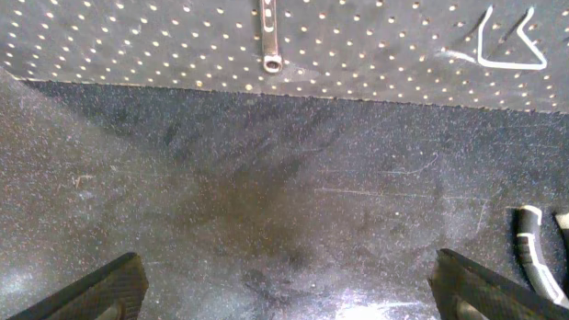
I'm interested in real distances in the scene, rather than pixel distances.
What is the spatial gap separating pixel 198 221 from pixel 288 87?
0.518ft

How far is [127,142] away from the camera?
11.81 inches

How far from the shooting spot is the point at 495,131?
0.996 ft

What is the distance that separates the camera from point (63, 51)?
0.921 feet

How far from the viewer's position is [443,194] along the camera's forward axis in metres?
0.282

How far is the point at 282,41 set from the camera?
249 mm

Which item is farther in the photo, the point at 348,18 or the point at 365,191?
the point at 365,191

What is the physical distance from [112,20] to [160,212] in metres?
0.170

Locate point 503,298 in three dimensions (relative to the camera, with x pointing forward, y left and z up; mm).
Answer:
(68, -50, -31)

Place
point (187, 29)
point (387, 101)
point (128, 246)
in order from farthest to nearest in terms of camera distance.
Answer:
1. point (387, 101)
2. point (128, 246)
3. point (187, 29)

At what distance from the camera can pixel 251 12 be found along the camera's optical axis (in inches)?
8.87

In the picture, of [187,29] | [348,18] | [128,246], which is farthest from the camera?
[128,246]

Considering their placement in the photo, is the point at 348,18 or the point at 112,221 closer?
the point at 348,18

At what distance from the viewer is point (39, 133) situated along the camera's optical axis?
0.303 m

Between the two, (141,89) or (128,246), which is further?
(141,89)

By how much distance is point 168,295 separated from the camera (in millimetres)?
253

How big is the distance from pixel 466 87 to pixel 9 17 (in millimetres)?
410

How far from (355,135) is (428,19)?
11.9 cm

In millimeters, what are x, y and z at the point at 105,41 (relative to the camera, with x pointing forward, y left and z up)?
(264, 161, 106)

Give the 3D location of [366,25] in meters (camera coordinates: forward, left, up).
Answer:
(0.227, -0.062, 0.103)

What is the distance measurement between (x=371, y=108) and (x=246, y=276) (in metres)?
0.206

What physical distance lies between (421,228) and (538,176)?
130mm

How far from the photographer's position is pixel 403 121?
1.007 ft
